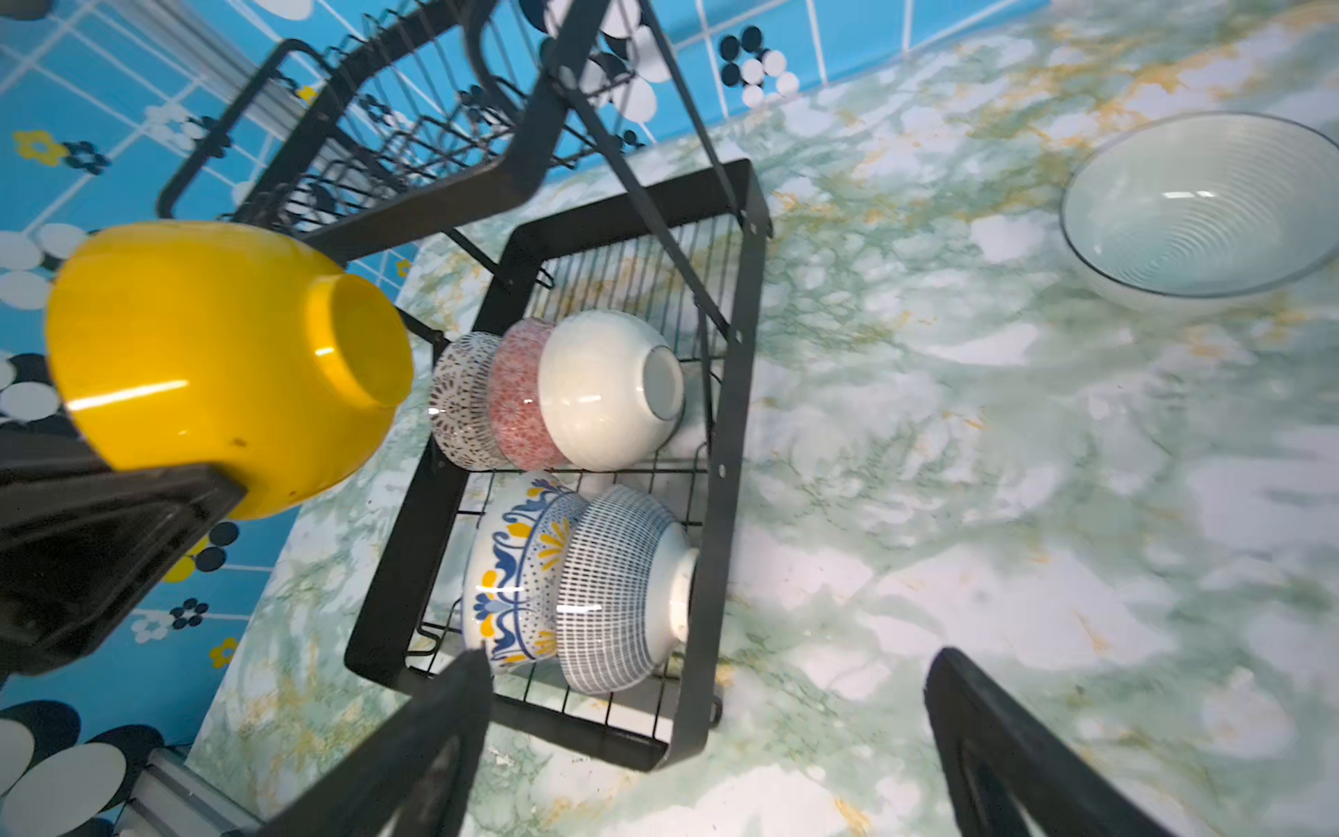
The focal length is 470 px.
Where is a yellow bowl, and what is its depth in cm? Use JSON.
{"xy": [230, 356], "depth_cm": 15.1}
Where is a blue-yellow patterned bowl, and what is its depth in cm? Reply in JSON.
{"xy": [513, 570], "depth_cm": 26.6}
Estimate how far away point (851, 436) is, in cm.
32.9
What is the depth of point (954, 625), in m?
0.261
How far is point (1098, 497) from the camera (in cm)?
25.8
